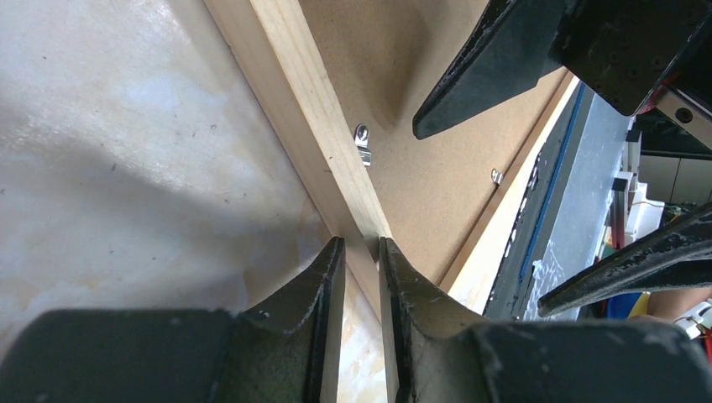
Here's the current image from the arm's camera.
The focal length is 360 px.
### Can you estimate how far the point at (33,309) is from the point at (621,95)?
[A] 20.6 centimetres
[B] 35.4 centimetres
[A]

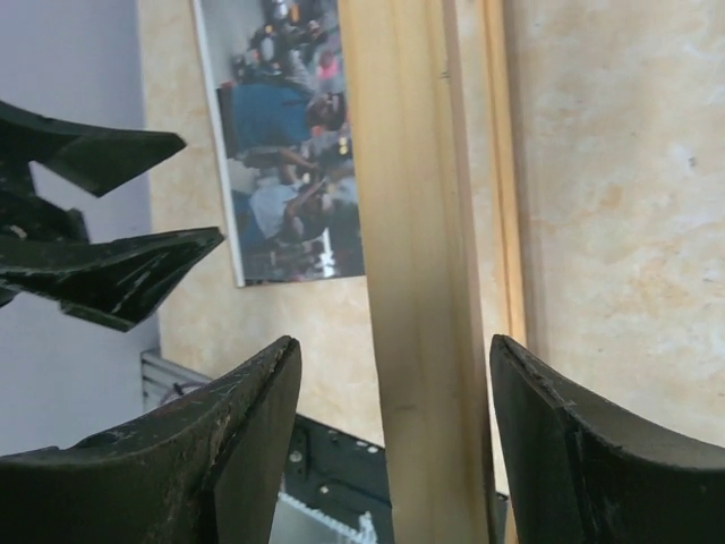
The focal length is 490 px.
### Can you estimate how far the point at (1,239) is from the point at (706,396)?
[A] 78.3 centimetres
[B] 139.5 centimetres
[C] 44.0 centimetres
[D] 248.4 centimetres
[C]

